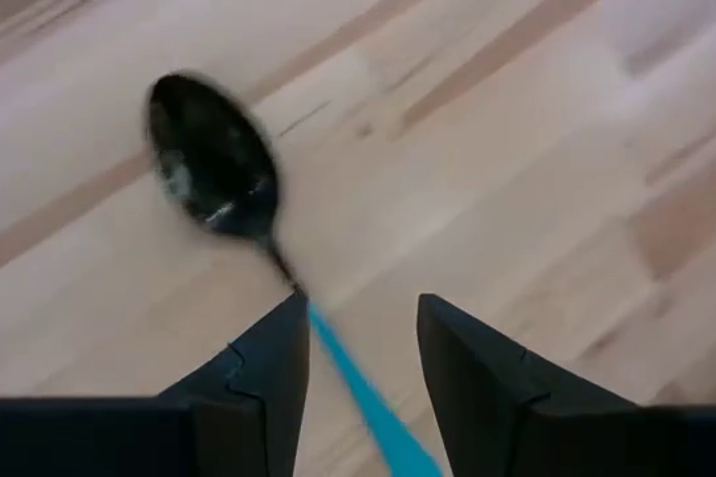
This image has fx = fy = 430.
> If I want the fingers aimed exactly at the dark bowl @ (212, 158), how do I shift them without going forward in centimetres? Digits only. Use signs: + is left and up.
[+5, +3]
> How far ahead of the fingertips, along the approach axis, is the blue handle @ (361, 390) in centimetres? Digits only.
5
> Does the TCP fall short of the dark bowl @ (212, 158) after 3 cm along its heading? (yes/no)
Yes
> Can you confirm the jaws are lined up with the blue handle @ (361, 390) to within 2.7 cm? (yes/no)
No
